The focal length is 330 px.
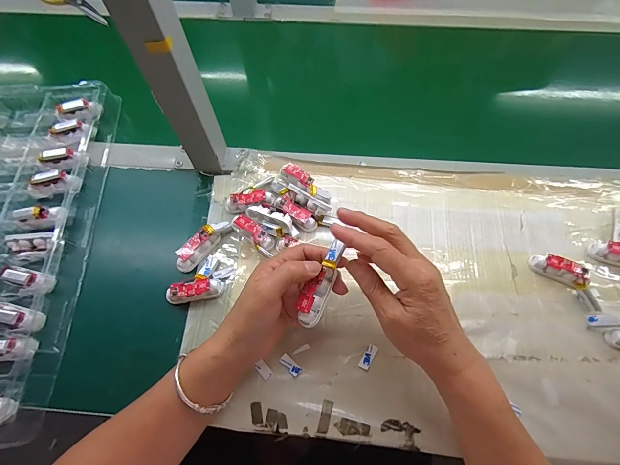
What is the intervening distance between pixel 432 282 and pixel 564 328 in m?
0.209

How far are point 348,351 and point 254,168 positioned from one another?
0.872 ft

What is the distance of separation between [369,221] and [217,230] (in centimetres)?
19.9

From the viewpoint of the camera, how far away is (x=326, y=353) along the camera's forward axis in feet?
1.151

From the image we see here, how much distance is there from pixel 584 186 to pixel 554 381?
25.8 cm

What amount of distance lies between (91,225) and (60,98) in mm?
217

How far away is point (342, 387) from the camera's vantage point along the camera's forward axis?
0.336 metres

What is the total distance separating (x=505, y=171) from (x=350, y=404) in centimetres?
36.0

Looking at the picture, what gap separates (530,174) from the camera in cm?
44.7

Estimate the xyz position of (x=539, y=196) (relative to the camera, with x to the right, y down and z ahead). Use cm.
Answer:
(29.8, -4.7, 43.0)

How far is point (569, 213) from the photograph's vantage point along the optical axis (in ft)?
1.366

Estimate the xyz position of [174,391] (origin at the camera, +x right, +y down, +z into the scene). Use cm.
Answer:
(-11.6, 13.7, 28.5)

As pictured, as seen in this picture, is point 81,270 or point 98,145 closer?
point 81,270

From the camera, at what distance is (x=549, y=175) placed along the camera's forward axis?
447mm

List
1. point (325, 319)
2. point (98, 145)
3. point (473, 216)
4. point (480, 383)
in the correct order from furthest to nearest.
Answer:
point (98, 145), point (473, 216), point (325, 319), point (480, 383)

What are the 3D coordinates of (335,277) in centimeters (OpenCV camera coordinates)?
(2.4, 4.4, 32.1)

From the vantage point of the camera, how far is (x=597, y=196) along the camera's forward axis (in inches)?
16.71

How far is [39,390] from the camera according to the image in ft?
1.088

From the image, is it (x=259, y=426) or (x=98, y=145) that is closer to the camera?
(x=259, y=426)

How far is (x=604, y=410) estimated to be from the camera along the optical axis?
0.323 m

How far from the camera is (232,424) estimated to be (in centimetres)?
32.2

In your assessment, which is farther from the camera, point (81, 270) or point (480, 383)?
point (81, 270)

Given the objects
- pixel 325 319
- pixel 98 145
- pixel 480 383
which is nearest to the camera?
pixel 480 383
